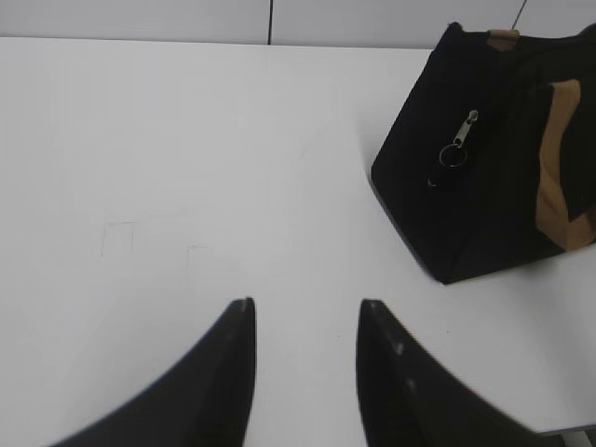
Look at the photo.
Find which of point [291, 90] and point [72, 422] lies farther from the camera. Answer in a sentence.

It's point [291, 90].

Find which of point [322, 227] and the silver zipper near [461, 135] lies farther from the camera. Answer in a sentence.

It's point [322, 227].

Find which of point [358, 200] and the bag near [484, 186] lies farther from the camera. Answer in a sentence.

It's point [358, 200].

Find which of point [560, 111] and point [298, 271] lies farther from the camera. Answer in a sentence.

It's point [298, 271].

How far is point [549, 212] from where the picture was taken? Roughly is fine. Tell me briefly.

385 mm, roughly.

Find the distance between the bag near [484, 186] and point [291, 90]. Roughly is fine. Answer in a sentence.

They're about 331 mm apart.

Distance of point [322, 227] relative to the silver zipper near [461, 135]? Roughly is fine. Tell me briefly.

Approximately 156 mm.

